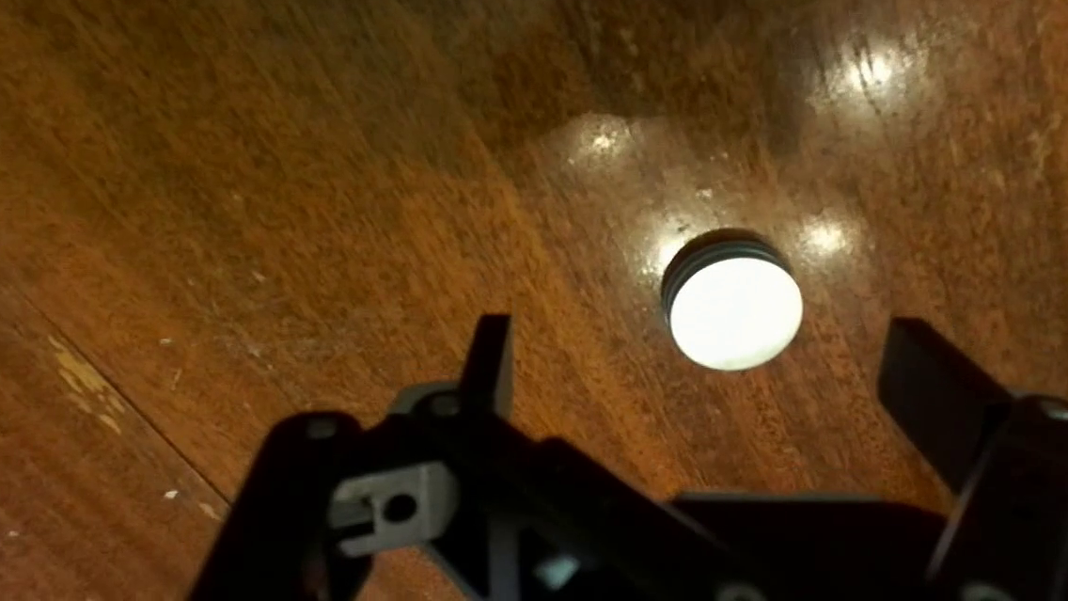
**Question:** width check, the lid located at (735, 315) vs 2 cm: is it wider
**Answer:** yes

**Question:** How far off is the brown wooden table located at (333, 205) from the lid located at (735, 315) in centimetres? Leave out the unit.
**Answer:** 12.9

